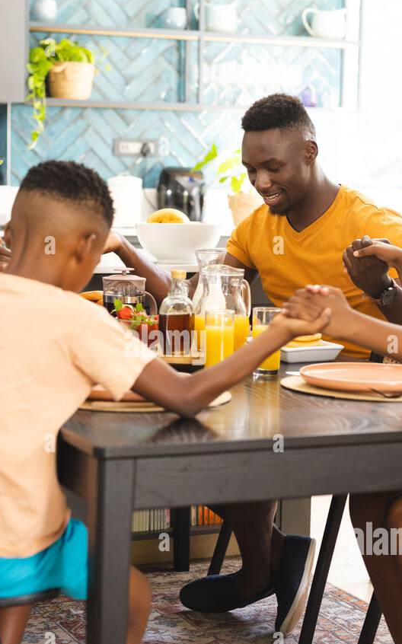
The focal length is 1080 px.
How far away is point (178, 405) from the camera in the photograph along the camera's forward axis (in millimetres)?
1435

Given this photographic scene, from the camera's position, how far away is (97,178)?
1575 mm

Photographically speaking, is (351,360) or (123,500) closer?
(123,500)

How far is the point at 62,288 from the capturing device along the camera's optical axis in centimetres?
155

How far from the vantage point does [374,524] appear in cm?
195

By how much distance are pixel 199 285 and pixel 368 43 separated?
439cm

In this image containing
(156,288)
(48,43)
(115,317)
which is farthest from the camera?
(48,43)

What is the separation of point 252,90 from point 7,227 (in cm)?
417

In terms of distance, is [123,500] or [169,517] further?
[169,517]

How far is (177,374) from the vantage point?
1466 millimetres

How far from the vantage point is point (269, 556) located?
2397 millimetres

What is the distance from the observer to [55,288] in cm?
147

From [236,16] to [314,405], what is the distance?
4248 mm

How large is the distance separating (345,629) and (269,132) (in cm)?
115

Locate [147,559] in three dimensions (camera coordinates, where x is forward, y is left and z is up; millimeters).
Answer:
(2853, 143, -637)

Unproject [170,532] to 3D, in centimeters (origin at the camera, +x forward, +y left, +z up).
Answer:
(284, 8, -56)

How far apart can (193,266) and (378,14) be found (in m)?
3.51

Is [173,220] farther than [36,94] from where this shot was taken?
No

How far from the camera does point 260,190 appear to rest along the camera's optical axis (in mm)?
2501

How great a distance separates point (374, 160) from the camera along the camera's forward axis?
6085 millimetres

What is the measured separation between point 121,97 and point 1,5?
81 cm

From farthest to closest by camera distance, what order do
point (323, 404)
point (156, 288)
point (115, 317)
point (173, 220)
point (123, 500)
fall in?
point (173, 220), point (156, 288), point (115, 317), point (323, 404), point (123, 500)

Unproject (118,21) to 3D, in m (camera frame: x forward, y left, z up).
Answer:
(5.35, 0.41, 1.47)
